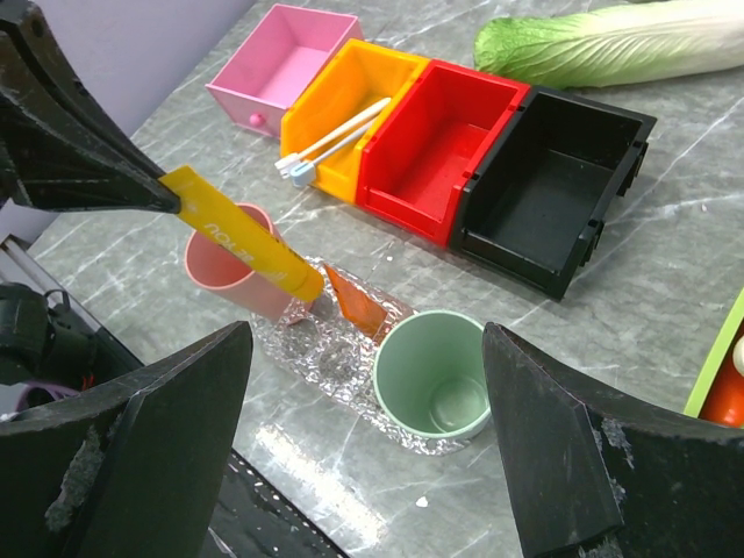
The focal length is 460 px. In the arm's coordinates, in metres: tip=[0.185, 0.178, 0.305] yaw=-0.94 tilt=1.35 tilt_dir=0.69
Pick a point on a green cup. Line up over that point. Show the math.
Green cup: pixel (430, 374)
Spot straight below the gripper: (472, 443)
Offset right in the image ≈ -0.027 m
Offset up in the image ≈ 0.053 m
Image right, in the arm's axes = (cos(yaw), sin(yaw)) = (cos(-0.94), sin(-0.94)) = (0.590, -0.808)
Image up, in the arm's axes = (-sin(yaw), cos(yaw)) = (0.808, 0.590)
Move = offset right · image right + offset up · image up = -0.027 · (0.590, -0.808) + 0.053 · (0.808, 0.590) = (0.027, 0.053) m
Goal = tip + move = (0.185, 0.178) + (0.027, 0.053) = (0.212, 0.231) m
Distance to move = √(0.027² + 0.053²) = 0.059 m
Lined up before the move (within 0.02 m)? 0.059 ≥ 0.02, so no
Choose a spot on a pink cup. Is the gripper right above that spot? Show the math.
Pink cup: pixel (215, 270)
Spot straight below the gripper: (472, 443)
Offset right in the image ≈ -0.218 m
Offset up in the image ≈ 0.151 m
Image right, in the arm's axes = (cos(yaw), sin(yaw)) = (cos(-0.94), sin(-0.94)) = (0.590, -0.808)
Image up, in the arm's axes = (-sin(yaw), cos(yaw)) = (0.808, 0.590)
Move = offset right · image right + offset up · image up = -0.218 · (0.590, -0.808) + 0.151 · (0.808, 0.590) = (-0.007, 0.265) m
Goal = tip + move = (0.185, 0.178) + (-0.007, 0.265) = (0.178, 0.443) m
Distance to move = √((-0.007)² + 0.265²) = 0.265 m
Lined up (within 0.02 m)? 0.265 ≥ 0.02, so no
